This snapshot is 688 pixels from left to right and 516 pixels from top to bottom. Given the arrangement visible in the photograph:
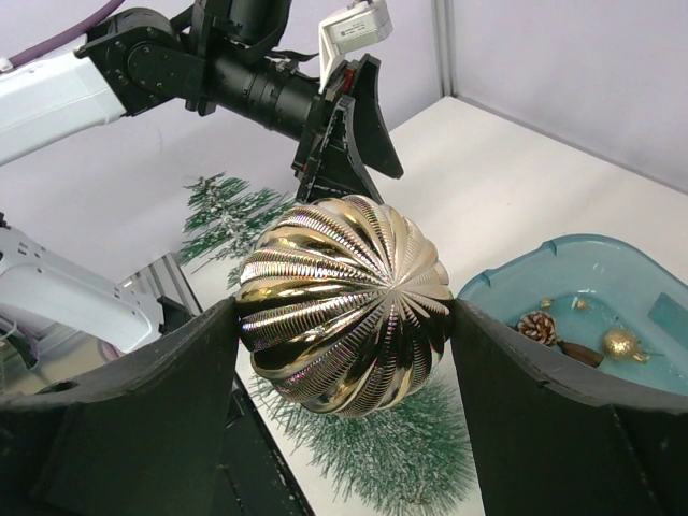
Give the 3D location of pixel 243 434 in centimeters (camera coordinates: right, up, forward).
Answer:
(-14.1, -23.4, 56.1)

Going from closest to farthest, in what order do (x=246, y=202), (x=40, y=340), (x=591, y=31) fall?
(x=246, y=202) < (x=591, y=31) < (x=40, y=340)

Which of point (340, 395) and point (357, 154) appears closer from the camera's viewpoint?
point (340, 395)

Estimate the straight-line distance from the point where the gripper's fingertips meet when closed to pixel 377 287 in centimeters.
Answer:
2.8

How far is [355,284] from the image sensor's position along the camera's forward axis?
0.410 feet

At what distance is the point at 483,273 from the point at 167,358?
49.3 cm

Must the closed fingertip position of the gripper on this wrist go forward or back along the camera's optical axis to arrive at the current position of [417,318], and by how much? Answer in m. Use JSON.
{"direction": "back", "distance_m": 0.022}

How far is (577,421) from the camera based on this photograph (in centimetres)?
6.6

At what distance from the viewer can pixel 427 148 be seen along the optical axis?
33.87 inches

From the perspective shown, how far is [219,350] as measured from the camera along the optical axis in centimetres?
12.2

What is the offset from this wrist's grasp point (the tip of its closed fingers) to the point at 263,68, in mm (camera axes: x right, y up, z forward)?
(-72, 182, 210)

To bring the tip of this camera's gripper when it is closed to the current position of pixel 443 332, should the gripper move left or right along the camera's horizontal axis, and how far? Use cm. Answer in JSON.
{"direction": "right", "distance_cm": 3.2}

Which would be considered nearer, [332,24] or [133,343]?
[332,24]

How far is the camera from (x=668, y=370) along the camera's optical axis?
0.48 metres

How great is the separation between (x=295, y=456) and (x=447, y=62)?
2.794 feet

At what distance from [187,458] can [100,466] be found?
0.04 m

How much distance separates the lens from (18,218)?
26.26 inches

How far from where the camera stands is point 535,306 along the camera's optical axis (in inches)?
22.70

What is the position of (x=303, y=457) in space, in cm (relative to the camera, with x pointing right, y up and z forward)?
(-5.7, -24.9, 52.9)

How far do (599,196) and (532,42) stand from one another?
0.30 meters

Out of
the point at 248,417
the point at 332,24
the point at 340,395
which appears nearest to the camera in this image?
the point at 340,395

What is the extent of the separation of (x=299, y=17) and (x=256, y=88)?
463mm

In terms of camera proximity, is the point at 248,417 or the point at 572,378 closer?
the point at 572,378

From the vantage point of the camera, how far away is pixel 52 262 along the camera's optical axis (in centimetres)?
42.9

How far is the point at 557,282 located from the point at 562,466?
55.3cm

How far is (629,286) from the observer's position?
1.698 feet

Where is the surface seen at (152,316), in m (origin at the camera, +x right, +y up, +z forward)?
(-0.240, -0.068, 0.510)
